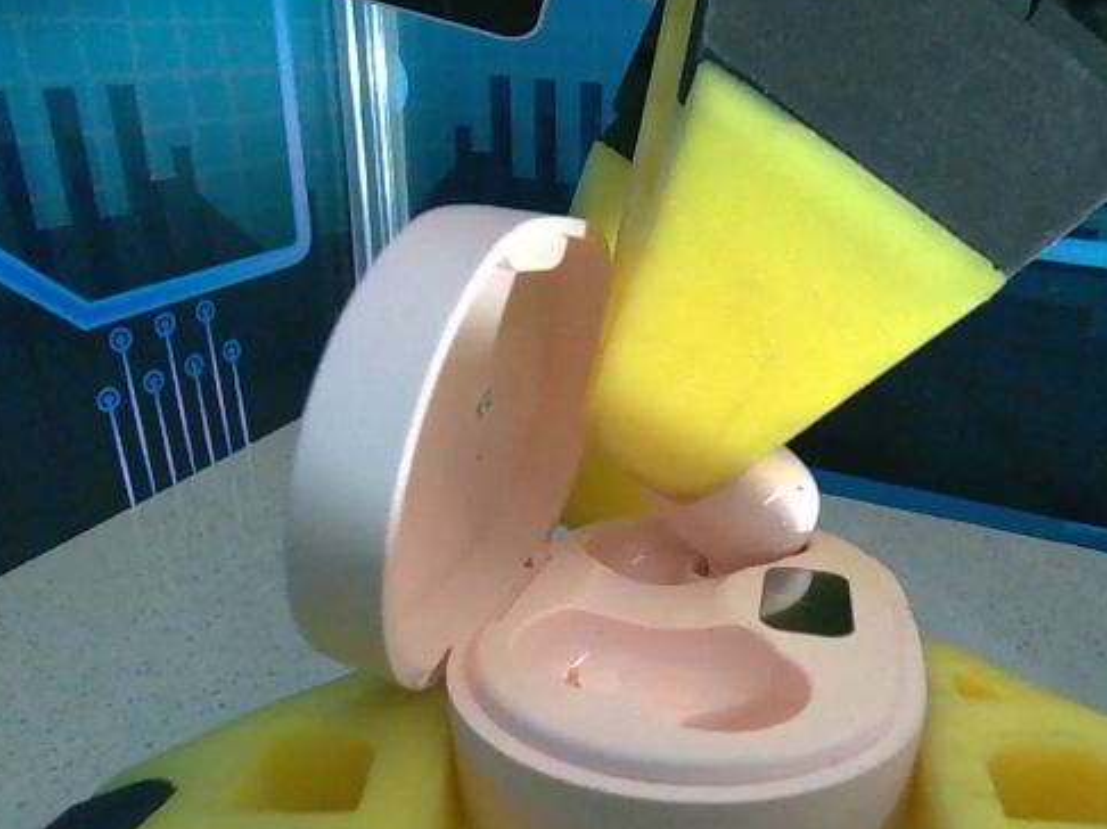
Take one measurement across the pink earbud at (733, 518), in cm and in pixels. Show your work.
Physical size ~ 1.6 cm
Edges: (678, 537), (819, 491)
Size in pixels = sqrt((819 - 678)**2 + (537 - 491)**2) = 148 px
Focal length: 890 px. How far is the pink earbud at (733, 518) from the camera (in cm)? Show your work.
Depth = focal length * physical size / size in pixels = 890 * 1.6 / 148 = 9.6 cm
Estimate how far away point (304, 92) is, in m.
0.737
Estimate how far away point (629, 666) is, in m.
0.071
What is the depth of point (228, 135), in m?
0.675
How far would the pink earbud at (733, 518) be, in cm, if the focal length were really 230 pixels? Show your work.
Depth = focal length * physical size / size in pixels = 230 * 1.6 / 148 = 2.5 cm
